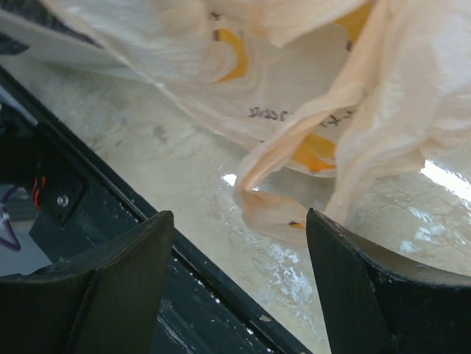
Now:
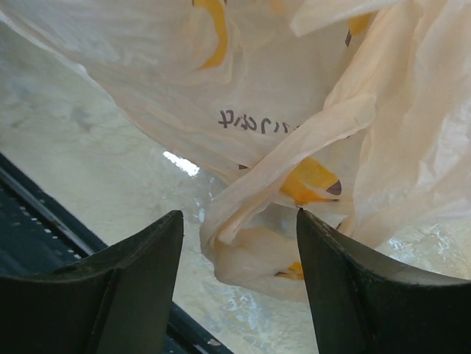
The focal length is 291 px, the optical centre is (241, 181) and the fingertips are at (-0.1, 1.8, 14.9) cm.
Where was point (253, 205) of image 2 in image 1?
[267, 164]
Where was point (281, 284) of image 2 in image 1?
[299, 234]
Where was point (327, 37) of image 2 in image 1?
[330, 48]
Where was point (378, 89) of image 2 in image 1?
[366, 77]
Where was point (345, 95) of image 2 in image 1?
[341, 86]
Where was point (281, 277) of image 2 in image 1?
[295, 228]
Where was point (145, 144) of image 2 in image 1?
[204, 148]
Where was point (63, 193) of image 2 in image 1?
[147, 191]
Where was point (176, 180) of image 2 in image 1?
[229, 174]
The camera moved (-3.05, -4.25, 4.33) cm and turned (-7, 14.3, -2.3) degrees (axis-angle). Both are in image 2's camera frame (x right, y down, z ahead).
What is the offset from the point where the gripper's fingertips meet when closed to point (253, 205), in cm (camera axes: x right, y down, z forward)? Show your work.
In image 1: (267, 164)
Lens distortion: small
Without the rotation = (267, 164) rotated by (7, -14.3, 2.3) degrees = (195, 127)
Shift in y = 127 - 205 = -78 px
Pixels from centre = 127 - 181 = -54 px
Depth = (focal length · move down - pixels from centre · move ahead) / shift = (291 · (-4.25) - (-54) · 4.33) / (-78) = (-1236.75 - (-233.82)) / (-78) = -1002.93 / (-78) = 12.9 cm
Right of the camera = (x - centre x) · depth / focal length = (253 - 241) · 12.9 / 291 = 0.5 cm
Down from the camera = (y - centre y) · depth / focal length = (205 - 181) · 12.9 / 291 = 1.1 cm
Offset = (right, down, depth) - fingertips = (0.5, 1.1, 12.9) - (-0.1, 1.8, 14.9) = (0.6, -0.7, -2.0) cm
If I closed now, would that point be between the fingertips? no
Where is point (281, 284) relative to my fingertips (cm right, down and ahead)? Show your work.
In image 1: (299, 234)
Lens distortion: small
Without the rotation = (299, 234) rotated by (7, -14.3, 2.3) degrees = (224, 198)
Shift in y = 198 - 284 = -86 px
Pixels from centre = 198 - 181 = 17 px
Depth = (focal length · move down - pixels from centre · move ahead) / shift = (291 · (-4.25) - 17 · 4.33) / (-86) = (-1236.75 - 73.61) / (-86) = -1310.36 / (-86) = 15.2 cm
Right of the camera = (x - centre x) · depth / focal length = (281 - 241) · 15.2 / 291 = 2.1 cm
Down from the camera = (y - centre y) · depth / focal length = (284 - 181) · 15.2 / 291 = 5.4 cm
Offset = (right, down, depth) - fingertips = (2.1, 5.4, 15.2) - (-0.1, 1.8, 14.9) = (2.2, 3.6, 0.3) cm
If I closed now, would that point be between the fingertips? no
